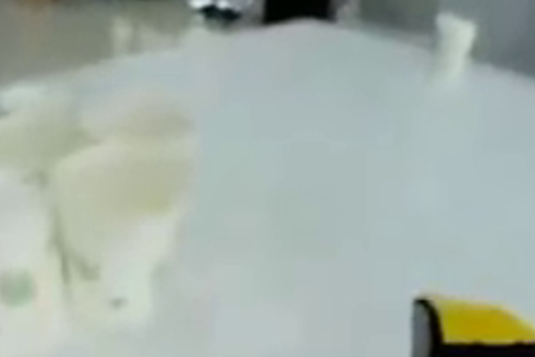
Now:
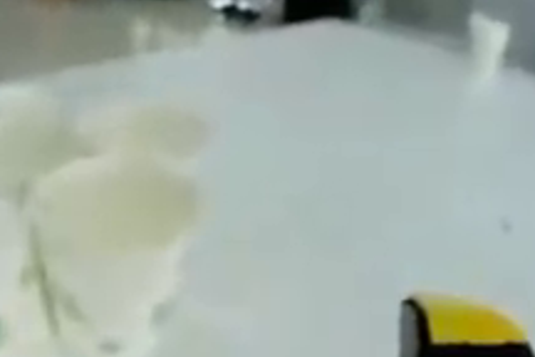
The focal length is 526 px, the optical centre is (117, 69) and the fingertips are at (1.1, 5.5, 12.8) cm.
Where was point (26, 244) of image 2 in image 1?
[49, 217]
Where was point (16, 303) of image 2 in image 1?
[42, 266]
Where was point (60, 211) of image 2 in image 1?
[74, 191]
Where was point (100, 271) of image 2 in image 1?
[109, 240]
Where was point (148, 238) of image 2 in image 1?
[150, 212]
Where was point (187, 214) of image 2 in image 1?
[180, 192]
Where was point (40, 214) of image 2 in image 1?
[58, 193]
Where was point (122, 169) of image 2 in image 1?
[124, 156]
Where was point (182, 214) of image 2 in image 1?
[176, 192]
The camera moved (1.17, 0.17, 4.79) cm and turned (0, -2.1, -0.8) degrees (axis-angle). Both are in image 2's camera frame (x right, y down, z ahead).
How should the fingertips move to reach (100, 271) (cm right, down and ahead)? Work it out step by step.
Same point in image 1: (109, 240)
Lens distortion: too large to triangulate
Depth by eye ≈ 18.6 cm
Right of the camera ≈ -0.6 cm
Down from the camera ≈ 7.5 cm
From the fingertips = (right, down, depth) - fingertips = (-0.6, 7.5, 18.6) - (1.1, 5.5, 12.8) = (-1.7, 2.0, 5.8) cm
Would closing now pinch that exact spot? no
